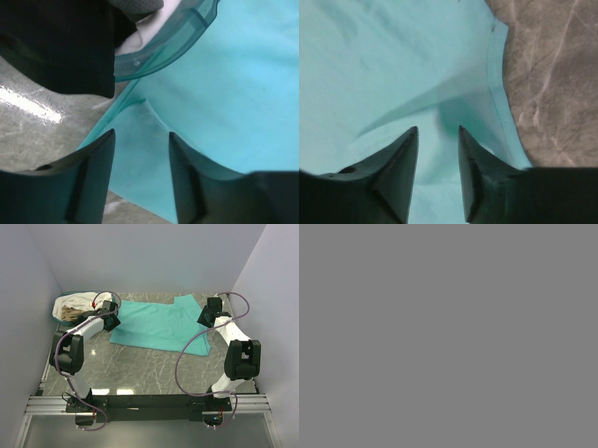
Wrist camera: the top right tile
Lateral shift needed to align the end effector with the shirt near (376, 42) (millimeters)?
77 left
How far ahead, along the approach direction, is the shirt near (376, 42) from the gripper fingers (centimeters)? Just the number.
13.6
